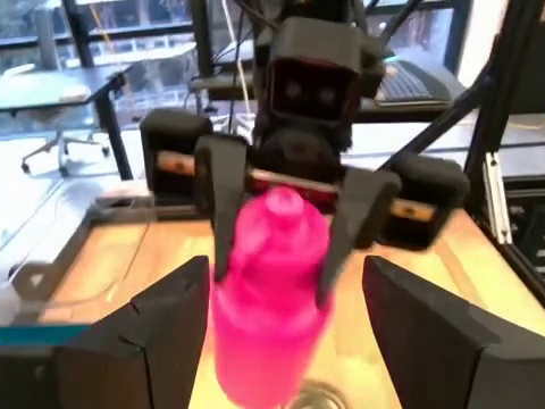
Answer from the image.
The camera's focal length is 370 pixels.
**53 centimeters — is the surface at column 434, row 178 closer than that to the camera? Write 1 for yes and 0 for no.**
1

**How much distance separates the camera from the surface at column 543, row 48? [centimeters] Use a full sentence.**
The camera sees the surface at column 543, row 48 at a depth of 308.7 centimeters.

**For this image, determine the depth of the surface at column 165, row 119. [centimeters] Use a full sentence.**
From the viewpoint of this photo, the surface at column 165, row 119 is 24.9 centimeters away.

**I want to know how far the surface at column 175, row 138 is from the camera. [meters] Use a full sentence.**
The surface at column 175, row 138 is at a depth of 0.248 meters.

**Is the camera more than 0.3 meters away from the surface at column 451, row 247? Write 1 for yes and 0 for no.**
1

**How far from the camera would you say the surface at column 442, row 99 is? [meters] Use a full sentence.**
Looking through the camera, the surface at column 442, row 99 is about 1.014 meters away.

